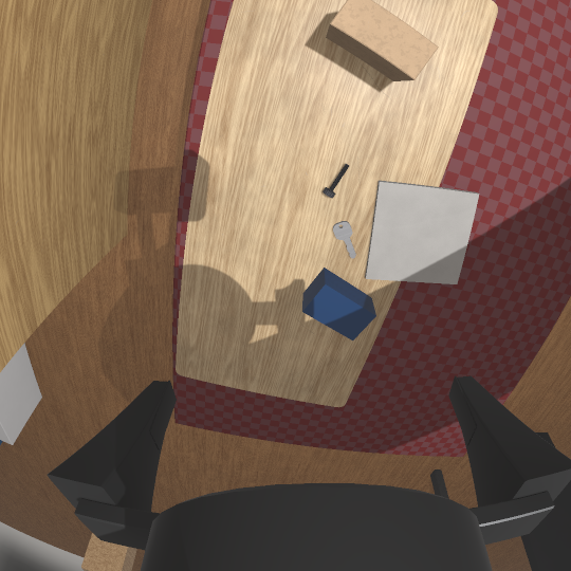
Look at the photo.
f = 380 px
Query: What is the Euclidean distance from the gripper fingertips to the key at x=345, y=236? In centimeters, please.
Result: 26.6 centimeters
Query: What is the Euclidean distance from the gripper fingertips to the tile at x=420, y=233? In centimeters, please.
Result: 28.4 centimeters
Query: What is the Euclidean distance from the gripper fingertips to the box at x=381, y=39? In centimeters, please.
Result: 23.7 centimeters
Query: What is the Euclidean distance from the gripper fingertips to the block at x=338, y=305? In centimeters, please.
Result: 25.3 centimeters
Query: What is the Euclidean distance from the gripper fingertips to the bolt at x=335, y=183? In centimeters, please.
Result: 25.6 centimeters
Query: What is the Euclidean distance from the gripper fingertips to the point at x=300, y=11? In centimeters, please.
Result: 31.6 centimeters
